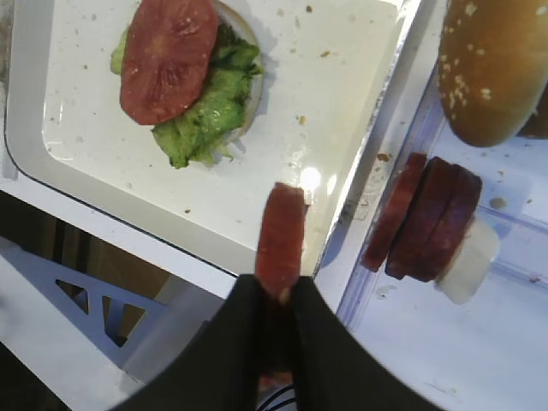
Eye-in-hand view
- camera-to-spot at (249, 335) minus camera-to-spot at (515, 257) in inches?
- Estimated -5.7 inches.
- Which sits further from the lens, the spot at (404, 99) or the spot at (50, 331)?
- Looks like the spot at (50, 331).
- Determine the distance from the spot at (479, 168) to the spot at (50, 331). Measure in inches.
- Looks like 19.1 inches.
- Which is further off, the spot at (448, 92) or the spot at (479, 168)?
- The spot at (479, 168).
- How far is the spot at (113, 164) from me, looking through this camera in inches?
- Maybe 12.4 inches.
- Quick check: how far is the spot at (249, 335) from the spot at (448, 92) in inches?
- 4.9 inches
